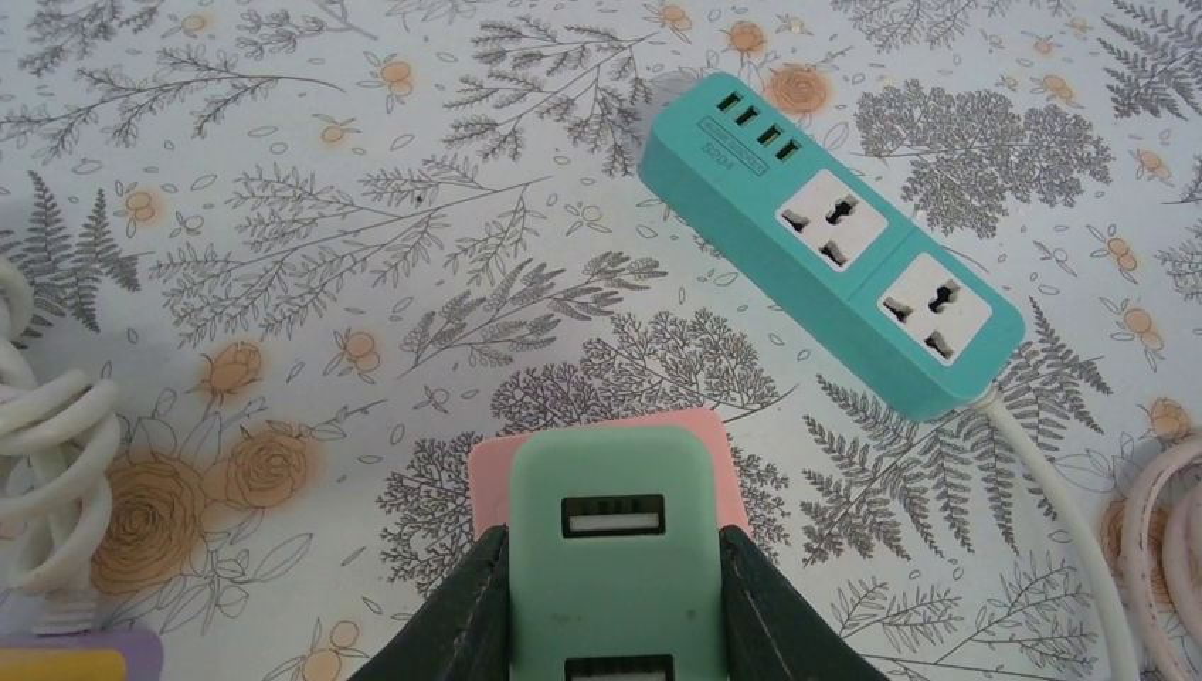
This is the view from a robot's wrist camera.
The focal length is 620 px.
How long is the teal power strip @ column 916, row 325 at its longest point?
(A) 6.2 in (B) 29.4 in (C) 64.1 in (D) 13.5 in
A
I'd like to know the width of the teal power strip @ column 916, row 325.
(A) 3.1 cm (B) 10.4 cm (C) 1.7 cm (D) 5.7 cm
D
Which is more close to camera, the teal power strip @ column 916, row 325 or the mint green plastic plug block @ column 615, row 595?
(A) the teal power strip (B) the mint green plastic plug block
B
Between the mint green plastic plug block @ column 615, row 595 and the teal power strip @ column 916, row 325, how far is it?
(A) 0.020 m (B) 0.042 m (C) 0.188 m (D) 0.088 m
C
